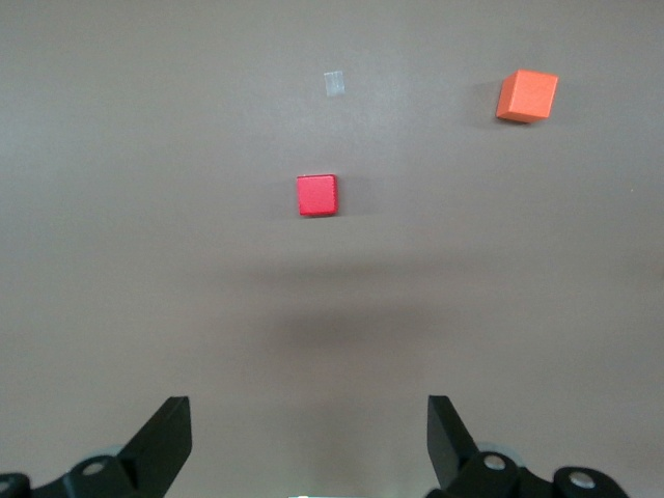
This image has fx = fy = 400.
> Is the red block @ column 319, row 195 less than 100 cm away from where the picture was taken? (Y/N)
Y
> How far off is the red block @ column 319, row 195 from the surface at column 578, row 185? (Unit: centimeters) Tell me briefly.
Looks like 35.3 cm.
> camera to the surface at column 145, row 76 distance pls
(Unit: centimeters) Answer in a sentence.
It's roughly 54.0 cm from the lens.
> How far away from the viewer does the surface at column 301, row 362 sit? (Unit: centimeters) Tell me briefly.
60.9 cm from the camera.
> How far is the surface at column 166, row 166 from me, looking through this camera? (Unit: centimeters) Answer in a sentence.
It's about 56.2 cm away.
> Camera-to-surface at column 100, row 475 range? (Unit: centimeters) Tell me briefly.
10.0 cm or so.
